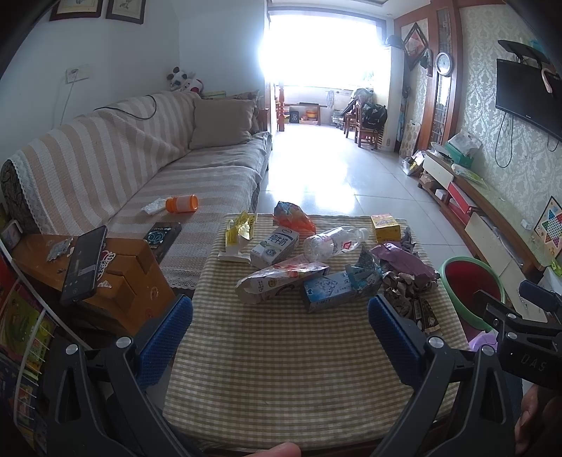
[INFO] pixel (135, 95) depth: 102.1 cm
[INFO] distance camera to pixel (314, 66): 325.5 cm
[INFO] pixel (240, 202) distance from pixel (135, 95): 126.3 cm
[INFO] sensor-to-pixel (240, 202) distance: 81.2 cm
[INFO] closer one (pixel (170, 157), pixel (371, 267)): Pixel (371, 267)
[INFO] nearer of pixel (255, 249) and pixel (440, 113): Pixel (255, 249)
[INFO] range pixel (314, 66) to pixel (255, 249): 447.2 cm
